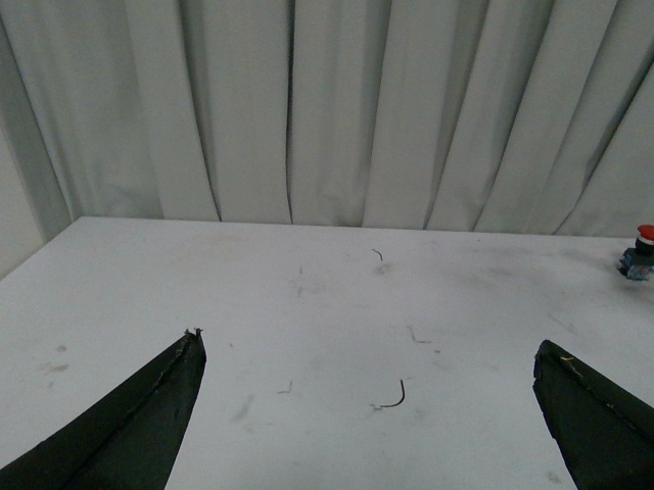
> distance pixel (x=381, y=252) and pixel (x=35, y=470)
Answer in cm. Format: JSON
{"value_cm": 59.1}
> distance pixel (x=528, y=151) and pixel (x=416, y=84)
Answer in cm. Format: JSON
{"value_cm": 19.7}
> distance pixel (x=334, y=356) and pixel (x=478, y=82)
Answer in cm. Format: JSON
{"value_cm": 40.8}
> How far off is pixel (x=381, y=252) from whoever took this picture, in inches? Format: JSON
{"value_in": 25.0}
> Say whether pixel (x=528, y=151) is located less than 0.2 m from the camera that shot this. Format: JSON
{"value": false}
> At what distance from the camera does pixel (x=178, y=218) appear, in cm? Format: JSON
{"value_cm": 69.3}
